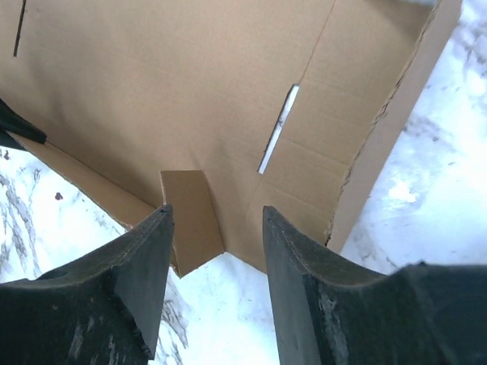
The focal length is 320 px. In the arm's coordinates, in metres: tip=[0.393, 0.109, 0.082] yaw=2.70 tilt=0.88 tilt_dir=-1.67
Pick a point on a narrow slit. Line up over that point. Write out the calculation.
Narrow slit: pixel (290, 97)
Where the gripper would land: (259, 195)
Offset right in the image: about 0.020 m
Offset up in the image: about 0.063 m
Image right, in the arm's axes = (cos(yaw), sin(yaw)) = (cos(2.70), sin(2.70)) = (-0.904, 0.427)
Image up, in the arm's axes = (-sin(yaw), cos(yaw)) = (-0.427, -0.904)
Move = offset right * image right + offset up * image up = 0.020 * (-0.904, 0.427) + 0.063 * (-0.427, -0.904) = (-0.045, -0.048) m
Goal = tip + move = (0.393, 0.109) + (-0.045, -0.048) = (0.348, 0.061) m
Length of the move = sqrt((-0.045)^2 + (-0.048)^2) = 0.066 m
Lined up before moving (within 0.02 m)? 0.066 >= 0.02, so no
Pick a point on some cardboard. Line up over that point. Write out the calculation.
Cardboard: pixel (146, 76)
Where the gripper would land: (259, 195)
Offset right in the image: about -0.088 m
Offset up in the image: about 0.087 m
Image right, in the arm's axes = (cos(yaw), sin(yaw)) = (cos(2.70), sin(2.70)) = (-0.904, 0.427)
Image up, in the arm's axes = (-sin(yaw), cos(yaw)) = (-0.427, -0.904)
Move = offset right * image right + offset up * image up = -0.088 * (-0.904, 0.427) + 0.087 * (-0.427, -0.904) = (0.042, -0.116) m
Goal = tip + move = (0.393, 0.109) + (0.042, -0.116) = (0.435, -0.007) m
Length of the move = sqrt(0.042^2 + (-0.116)^2) = 0.123 m
Lined up before moving (within 0.02 m)? 0.123 >= 0.02, so no
